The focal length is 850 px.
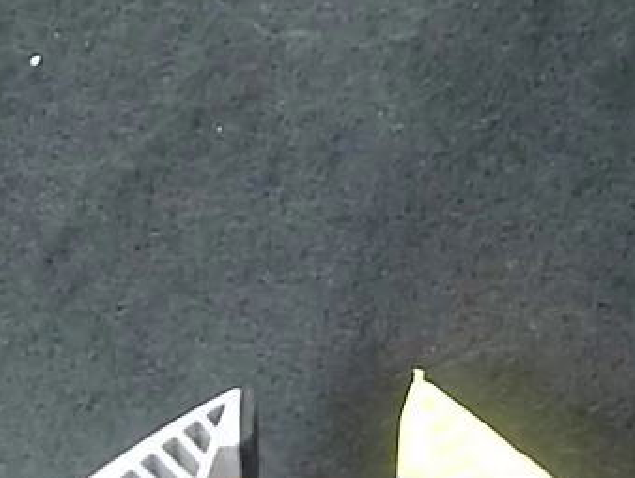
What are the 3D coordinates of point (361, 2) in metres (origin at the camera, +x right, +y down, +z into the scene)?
(0.008, -0.041, 0.151)

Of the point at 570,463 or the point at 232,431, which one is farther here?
the point at 570,463

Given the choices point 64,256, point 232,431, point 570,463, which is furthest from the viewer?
point 64,256

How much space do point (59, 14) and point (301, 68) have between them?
48 mm

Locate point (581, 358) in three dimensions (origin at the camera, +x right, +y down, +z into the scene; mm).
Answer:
(42, 19, 137)

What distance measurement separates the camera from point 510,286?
0.461ft

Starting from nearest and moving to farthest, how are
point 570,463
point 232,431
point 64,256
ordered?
1. point 232,431
2. point 570,463
3. point 64,256

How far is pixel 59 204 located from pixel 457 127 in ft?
0.241

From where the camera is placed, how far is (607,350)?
13.6cm

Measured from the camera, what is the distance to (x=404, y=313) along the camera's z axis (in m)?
0.143

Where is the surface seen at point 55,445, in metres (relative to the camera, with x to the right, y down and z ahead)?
(-0.048, 0.037, 0.152)

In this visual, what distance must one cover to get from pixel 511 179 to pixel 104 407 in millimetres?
81

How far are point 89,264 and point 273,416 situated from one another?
44mm

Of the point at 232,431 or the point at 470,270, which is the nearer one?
the point at 232,431

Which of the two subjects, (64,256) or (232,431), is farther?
(64,256)

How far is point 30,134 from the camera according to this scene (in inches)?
6.31

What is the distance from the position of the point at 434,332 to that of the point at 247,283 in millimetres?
34

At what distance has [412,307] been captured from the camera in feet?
0.469

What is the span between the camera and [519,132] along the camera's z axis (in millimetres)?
143

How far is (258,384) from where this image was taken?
14.6 cm

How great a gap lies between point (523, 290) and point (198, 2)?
7.7cm

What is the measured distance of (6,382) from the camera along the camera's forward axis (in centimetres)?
15.6

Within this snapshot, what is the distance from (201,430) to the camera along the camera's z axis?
116 mm
